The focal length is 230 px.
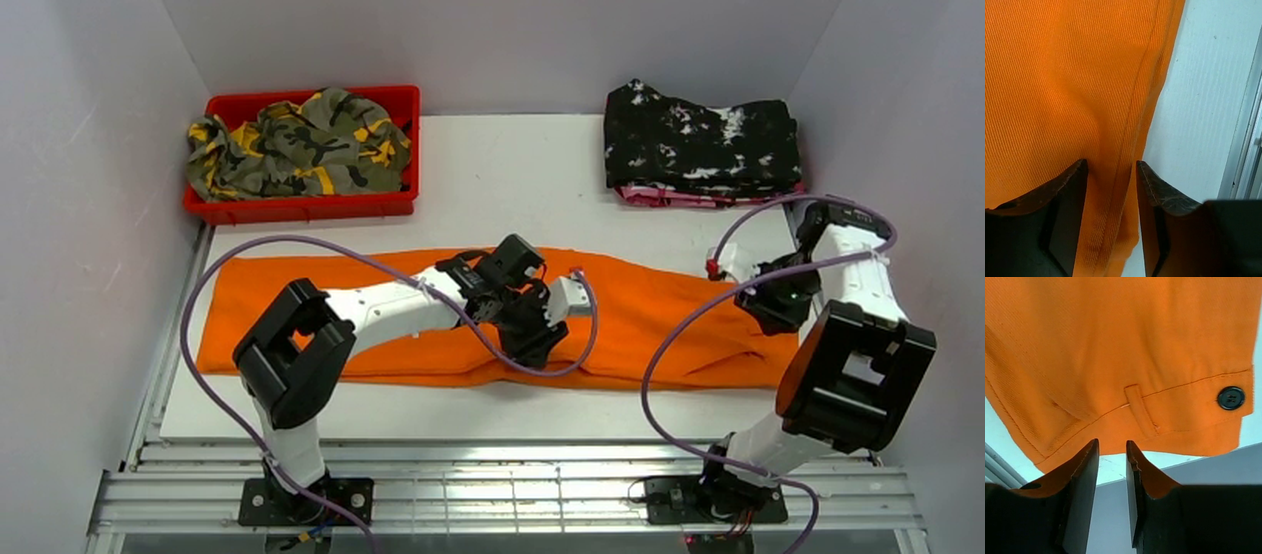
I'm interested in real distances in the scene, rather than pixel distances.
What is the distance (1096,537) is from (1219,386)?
240mm

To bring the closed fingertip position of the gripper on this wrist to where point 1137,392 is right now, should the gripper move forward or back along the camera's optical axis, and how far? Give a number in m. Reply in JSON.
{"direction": "forward", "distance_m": 0.043}

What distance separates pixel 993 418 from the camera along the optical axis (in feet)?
0.732

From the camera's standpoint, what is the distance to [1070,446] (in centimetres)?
21.5

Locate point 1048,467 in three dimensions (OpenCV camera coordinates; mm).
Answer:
(-76, 52, 227)

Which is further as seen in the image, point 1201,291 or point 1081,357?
point 1081,357

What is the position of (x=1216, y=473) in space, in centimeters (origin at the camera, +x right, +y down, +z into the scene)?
(11.3, 7.1, 27.4)

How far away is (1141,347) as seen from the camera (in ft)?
0.560

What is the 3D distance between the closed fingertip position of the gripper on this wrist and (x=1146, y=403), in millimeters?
64

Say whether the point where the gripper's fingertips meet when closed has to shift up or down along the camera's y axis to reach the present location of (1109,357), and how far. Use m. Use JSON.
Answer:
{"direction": "up", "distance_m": 0.063}

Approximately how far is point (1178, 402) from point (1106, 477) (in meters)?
0.146

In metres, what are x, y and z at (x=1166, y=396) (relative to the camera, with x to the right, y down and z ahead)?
(0.036, -0.016, 0.192)

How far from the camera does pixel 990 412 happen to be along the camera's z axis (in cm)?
21.9

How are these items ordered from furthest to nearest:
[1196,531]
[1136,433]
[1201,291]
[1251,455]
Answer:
[1251,455]
[1136,433]
[1201,291]
[1196,531]

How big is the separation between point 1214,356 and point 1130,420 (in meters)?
0.087

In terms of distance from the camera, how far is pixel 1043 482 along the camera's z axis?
0.076m

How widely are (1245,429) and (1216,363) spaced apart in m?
0.101

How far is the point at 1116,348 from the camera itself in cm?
17.1

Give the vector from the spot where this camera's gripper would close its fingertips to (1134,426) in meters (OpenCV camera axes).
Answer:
(0.018, -0.009, 0.062)

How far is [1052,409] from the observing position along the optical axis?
0.201m

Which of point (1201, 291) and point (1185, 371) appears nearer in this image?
point (1201, 291)

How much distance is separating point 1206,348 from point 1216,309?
0.090ft

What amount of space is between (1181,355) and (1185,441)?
85 millimetres

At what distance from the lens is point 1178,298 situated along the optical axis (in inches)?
5.75

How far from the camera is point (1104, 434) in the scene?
0.214 metres

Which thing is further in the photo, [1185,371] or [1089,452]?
[1185,371]

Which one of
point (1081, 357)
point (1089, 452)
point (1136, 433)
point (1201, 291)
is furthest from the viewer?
point (1136, 433)
